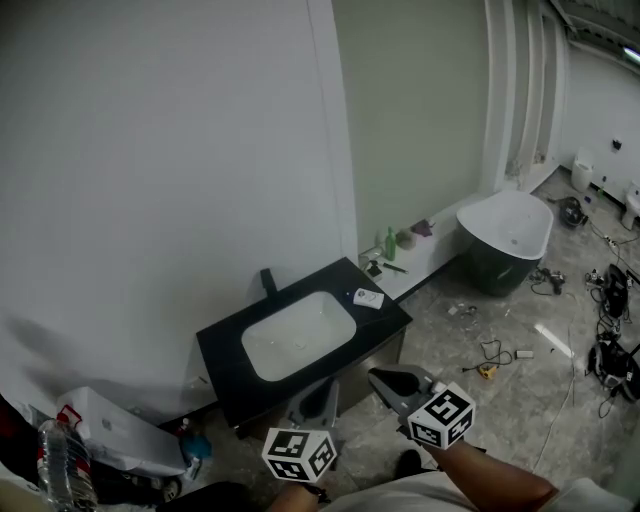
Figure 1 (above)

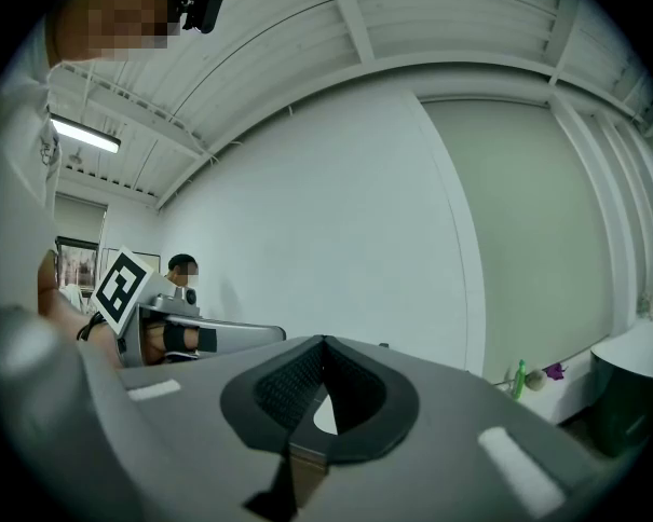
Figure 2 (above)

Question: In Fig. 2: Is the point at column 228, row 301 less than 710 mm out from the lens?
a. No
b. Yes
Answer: a.

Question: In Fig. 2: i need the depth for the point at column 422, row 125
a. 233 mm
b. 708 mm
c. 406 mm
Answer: b.

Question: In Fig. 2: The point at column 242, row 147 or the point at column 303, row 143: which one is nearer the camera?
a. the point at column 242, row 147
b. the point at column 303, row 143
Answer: b.

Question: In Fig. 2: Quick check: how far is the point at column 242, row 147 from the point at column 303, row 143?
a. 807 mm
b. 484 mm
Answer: a.

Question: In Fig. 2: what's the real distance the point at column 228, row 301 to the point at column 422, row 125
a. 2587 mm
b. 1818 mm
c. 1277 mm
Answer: b.

